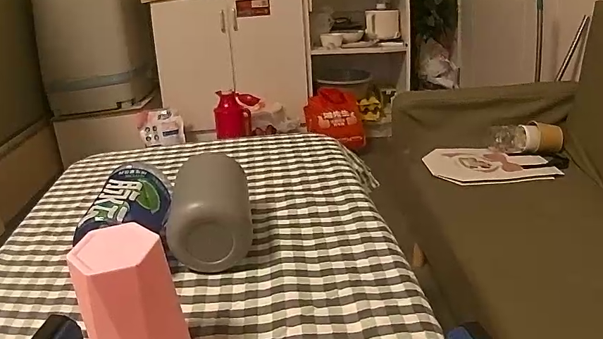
1. If depth keying removed only the more distant of the red flask @ (233, 120) and the grey cylinder @ (210, 216), would the grey cylinder @ (210, 216) disappear from the picture?
a: no
b: yes
a
2. If the camera were focused on the grey cylinder @ (210, 216), would switching to the red flask @ (233, 120) mean focusing nearer?
a: no
b: yes
a
